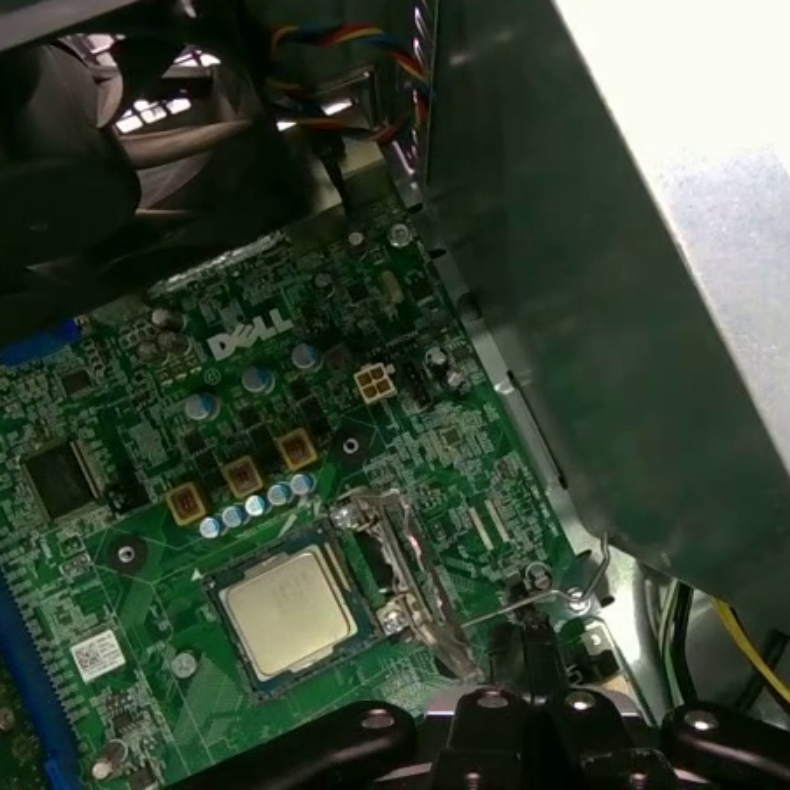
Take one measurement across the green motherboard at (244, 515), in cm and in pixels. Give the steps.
True size ≈ 16.0 cm
Edge pixels: (19, 611), (501, 407)
Apparent size = √((501 − 19)² + (611 − 407)²) = 523 px
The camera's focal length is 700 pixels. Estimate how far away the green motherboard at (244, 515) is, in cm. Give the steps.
Depth = focal length × true size / apparent size = 700 × 16.0 / 523 = 21.4 cm
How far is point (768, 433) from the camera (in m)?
0.090
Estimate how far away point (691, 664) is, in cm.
23.7
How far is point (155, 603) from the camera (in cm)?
21.1
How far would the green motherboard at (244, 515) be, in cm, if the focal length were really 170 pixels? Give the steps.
Depth = focal length × true size / apparent size = 170 × 16.0 / 523 = 5.2 cm
